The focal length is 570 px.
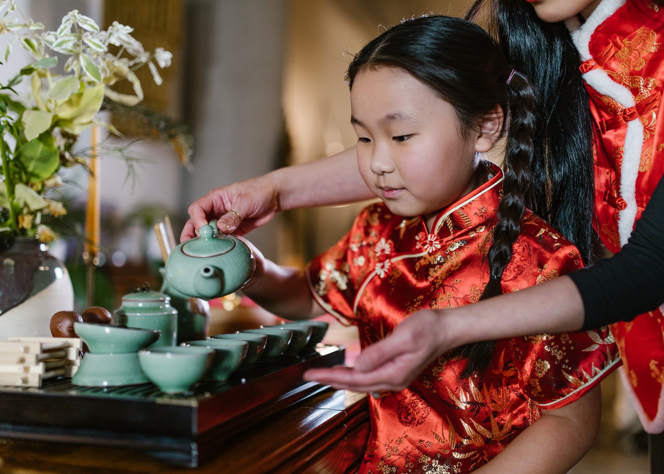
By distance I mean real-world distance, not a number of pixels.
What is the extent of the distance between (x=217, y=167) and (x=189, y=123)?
0.38m

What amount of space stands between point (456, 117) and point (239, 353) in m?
0.51

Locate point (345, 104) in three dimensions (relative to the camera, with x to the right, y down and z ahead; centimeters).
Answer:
(11, -115, 496)

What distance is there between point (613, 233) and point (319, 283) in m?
0.59

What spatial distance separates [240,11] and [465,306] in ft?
13.4

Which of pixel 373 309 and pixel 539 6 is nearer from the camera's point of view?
pixel 539 6

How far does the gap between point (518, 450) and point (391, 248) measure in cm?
47

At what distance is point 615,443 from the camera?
293 centimetres

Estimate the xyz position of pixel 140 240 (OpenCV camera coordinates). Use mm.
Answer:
(-1152, 21, 3420)

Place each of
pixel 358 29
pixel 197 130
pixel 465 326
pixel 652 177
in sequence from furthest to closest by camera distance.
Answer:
pixel 358 29, pixel 197 130, pixel 652 177, pixel 465 326

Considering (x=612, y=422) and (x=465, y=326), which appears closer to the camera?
(x=465, y=326)

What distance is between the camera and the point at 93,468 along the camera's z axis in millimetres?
622

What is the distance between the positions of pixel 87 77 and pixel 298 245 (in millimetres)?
3653

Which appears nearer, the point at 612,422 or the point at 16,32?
the point at 16,32

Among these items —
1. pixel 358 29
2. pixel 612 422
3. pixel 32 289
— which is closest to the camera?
pixel 32 289

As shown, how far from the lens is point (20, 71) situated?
3.55 ft

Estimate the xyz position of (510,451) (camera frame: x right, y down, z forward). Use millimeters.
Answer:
(258, 311, 824)

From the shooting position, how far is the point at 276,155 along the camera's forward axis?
177 inches

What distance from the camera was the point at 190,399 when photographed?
646mm

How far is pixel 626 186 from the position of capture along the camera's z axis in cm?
90

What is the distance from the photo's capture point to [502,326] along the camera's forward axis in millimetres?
658

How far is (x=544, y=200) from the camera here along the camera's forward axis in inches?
43.1

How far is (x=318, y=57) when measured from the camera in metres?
4.79
